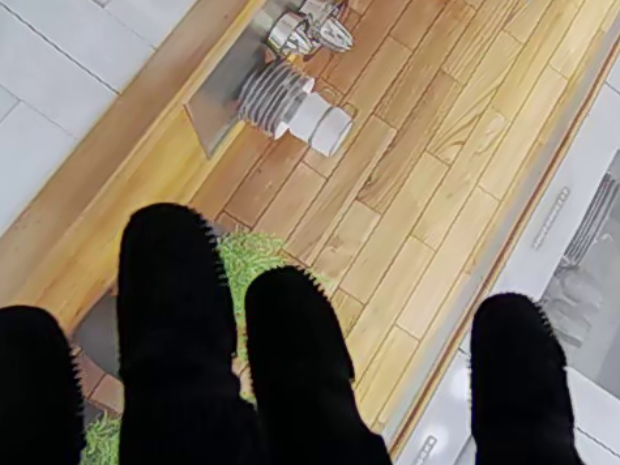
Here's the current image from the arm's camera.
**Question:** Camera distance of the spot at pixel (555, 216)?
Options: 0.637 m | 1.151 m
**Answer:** 0.637 m

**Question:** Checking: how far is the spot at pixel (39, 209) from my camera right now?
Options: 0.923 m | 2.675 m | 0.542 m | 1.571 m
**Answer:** 0.542 m

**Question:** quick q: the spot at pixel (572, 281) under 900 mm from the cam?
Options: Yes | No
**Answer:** Yes

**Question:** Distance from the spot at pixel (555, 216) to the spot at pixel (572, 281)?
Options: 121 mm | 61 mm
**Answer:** 61 mm

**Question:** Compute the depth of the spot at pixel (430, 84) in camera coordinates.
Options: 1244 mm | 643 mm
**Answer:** 643 mm

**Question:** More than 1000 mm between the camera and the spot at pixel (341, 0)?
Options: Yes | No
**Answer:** No

